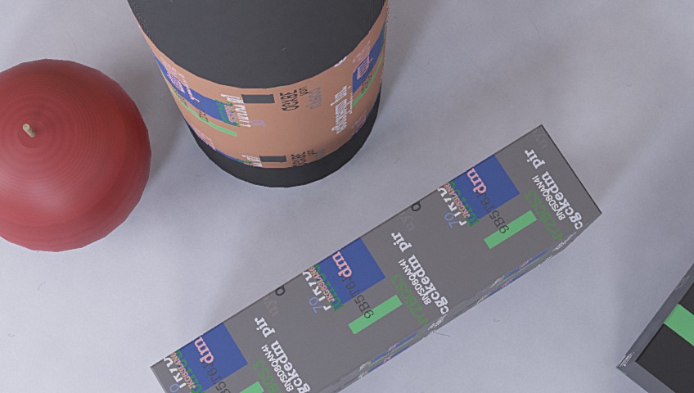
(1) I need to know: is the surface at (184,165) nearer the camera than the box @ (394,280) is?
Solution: No
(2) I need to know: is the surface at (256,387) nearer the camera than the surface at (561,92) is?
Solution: Yes
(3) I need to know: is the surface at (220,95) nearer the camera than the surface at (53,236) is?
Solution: Yes
